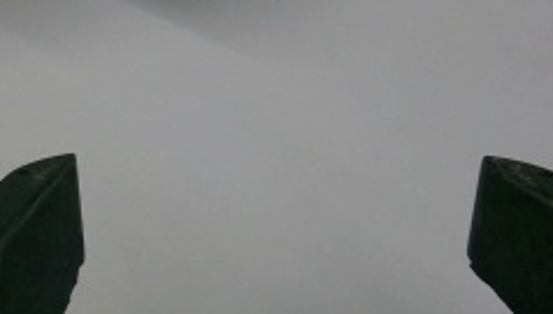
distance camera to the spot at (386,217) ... 19.8 centimeters.
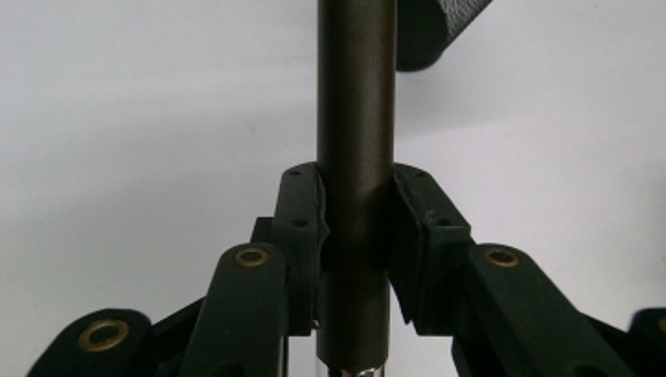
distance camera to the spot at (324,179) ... 8.6 centimeters.
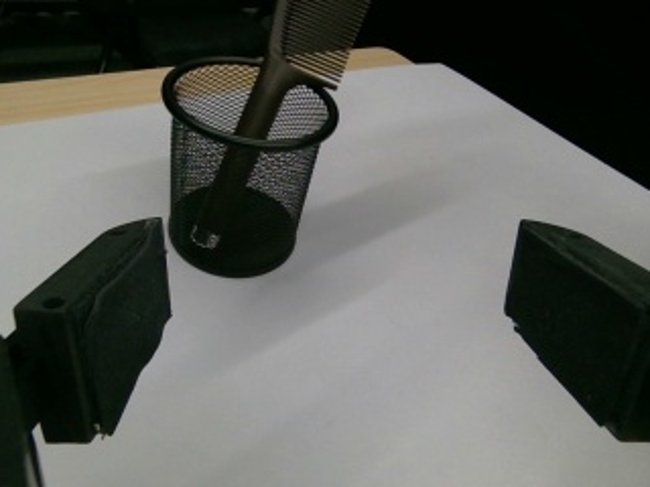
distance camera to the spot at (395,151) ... 41.3 centimeters.
